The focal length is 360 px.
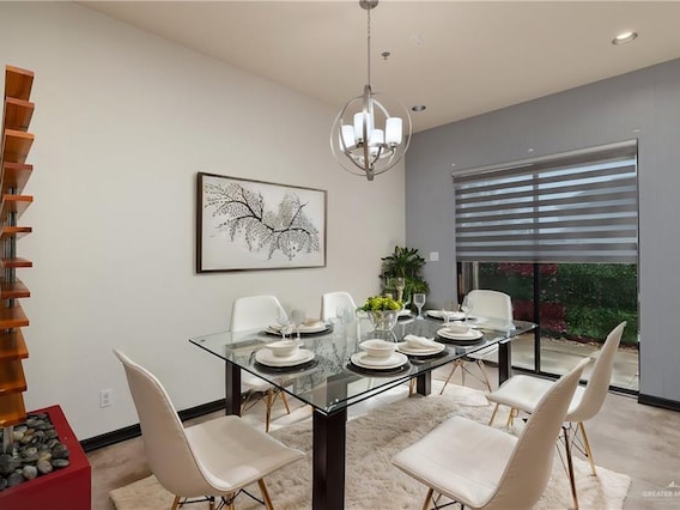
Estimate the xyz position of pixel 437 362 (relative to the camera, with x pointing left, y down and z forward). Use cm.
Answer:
(-46, 51, 174)

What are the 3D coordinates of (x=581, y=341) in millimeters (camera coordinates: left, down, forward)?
(-2404, 867, 3704)

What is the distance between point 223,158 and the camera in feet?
9.60

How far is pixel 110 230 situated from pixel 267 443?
5.69 ft

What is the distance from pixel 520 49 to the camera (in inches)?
110

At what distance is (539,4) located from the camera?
7.51 ft

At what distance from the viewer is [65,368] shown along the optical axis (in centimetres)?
214

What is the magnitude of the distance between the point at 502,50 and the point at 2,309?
11.4 ft

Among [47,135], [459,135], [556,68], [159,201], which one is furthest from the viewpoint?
[459,135]

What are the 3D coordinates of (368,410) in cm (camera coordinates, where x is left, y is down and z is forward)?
(-22, 123, 288)

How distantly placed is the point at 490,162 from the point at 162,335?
363cm

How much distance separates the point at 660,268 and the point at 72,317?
4342mm

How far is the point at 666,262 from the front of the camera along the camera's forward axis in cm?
301

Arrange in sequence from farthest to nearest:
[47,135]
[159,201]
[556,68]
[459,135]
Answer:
[459,135] → [556,68] → [159,201] → [47,135]

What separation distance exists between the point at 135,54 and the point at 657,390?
4.75m

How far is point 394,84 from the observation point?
10.9ft

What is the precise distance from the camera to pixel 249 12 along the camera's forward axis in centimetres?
231

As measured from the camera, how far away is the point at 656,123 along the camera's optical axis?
3.06 metres

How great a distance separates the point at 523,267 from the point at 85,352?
3.95m

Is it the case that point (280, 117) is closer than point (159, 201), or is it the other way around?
point (159, 201)

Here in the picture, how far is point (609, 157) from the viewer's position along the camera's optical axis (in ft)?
10.8

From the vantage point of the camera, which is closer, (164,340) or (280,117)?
(164,340)

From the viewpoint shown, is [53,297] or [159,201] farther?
[159,201]
